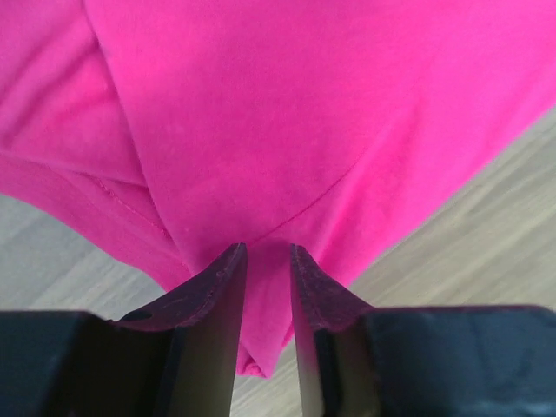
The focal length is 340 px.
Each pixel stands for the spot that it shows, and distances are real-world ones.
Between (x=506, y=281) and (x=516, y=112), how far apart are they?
11.9 cm

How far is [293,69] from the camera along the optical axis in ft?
0.455

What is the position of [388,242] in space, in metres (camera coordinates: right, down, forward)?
(0.058, 0.016, 0.182)

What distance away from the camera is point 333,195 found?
16.2cm

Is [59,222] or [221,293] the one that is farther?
[59,222]

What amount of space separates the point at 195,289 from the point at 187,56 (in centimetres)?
9.0

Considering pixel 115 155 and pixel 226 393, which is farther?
pixel 115 155

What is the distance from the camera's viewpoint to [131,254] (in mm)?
159

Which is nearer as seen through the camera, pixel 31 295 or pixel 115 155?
pixel 115 155

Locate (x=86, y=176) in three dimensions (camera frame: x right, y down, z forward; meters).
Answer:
(-0.081, -0.015, 0.141)

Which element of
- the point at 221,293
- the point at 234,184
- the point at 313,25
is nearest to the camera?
the point at 221,293

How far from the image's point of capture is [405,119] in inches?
6.13

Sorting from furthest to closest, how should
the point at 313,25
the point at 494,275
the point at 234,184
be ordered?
the point at 494,275 > the point at 234,184 > the point at 313,25

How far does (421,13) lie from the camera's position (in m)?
0.136

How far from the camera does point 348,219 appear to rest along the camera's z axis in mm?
169

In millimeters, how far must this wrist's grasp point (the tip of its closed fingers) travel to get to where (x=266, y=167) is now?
37

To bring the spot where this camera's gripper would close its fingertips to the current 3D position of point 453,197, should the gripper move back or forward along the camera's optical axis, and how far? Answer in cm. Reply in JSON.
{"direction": "forward", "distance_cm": 3.8}

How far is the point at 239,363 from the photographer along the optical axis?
0.186 meters

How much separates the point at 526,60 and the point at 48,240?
9.26 inches

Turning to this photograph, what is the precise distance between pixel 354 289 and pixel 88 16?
7.11 inches

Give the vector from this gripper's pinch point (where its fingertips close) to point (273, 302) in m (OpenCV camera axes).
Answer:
(0.002, 0.030, 0.026)

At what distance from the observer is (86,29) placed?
0.119m

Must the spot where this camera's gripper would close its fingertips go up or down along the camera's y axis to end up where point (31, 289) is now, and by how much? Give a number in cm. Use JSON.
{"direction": "down", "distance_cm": 2.1}

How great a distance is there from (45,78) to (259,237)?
0.105 m

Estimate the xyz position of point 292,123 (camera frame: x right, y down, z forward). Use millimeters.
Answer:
(5, -39, 148)

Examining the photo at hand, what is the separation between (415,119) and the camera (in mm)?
156
